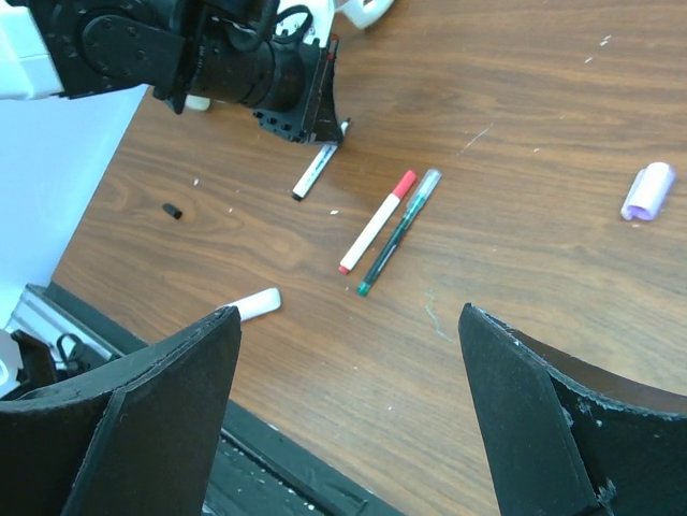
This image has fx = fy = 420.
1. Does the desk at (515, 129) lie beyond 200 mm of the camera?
yes
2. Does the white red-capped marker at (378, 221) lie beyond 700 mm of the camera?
no
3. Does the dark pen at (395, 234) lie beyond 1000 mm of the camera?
no
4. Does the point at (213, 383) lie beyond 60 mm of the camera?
yes
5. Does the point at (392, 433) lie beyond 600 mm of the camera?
no
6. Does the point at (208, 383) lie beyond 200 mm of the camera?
no
